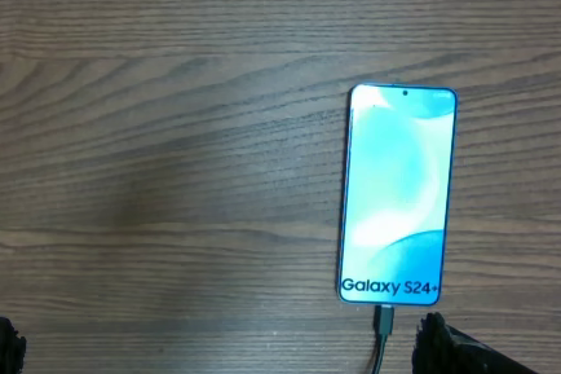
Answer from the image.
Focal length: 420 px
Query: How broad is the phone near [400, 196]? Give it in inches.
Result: That'd be about 2.9 in.
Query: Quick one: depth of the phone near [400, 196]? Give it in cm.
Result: I'd say 30.0 cm.
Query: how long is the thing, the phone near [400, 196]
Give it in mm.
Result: Roughly 157 mm at its longest.
